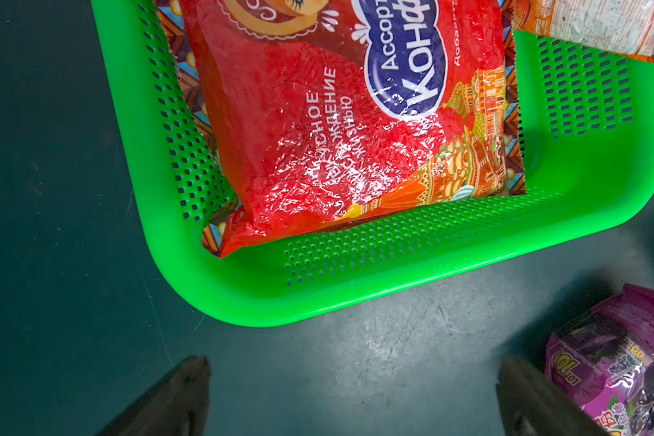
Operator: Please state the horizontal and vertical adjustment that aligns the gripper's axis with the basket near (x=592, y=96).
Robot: right by 208 mm and up by 43 mm
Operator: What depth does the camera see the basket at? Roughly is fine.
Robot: 272 mm
